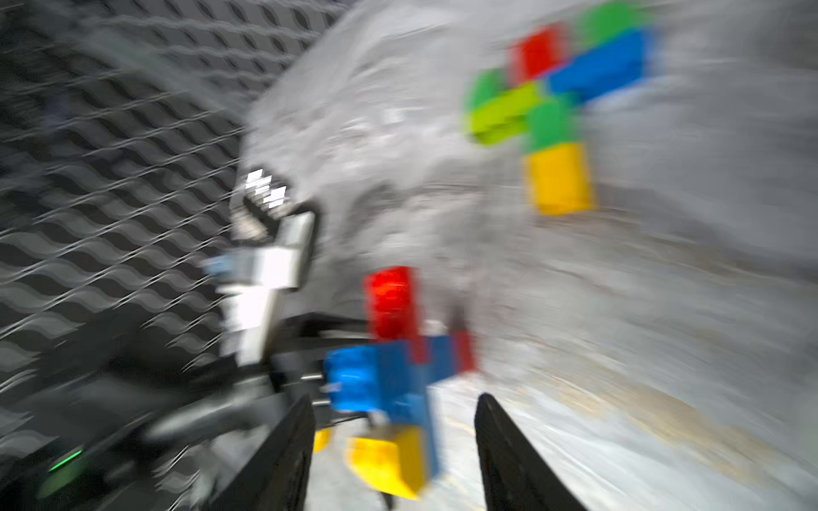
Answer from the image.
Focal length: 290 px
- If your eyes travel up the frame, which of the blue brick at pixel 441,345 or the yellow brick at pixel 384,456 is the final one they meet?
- The blue brick.
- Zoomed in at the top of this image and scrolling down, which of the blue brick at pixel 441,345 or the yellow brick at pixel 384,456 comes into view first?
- The blue brick.
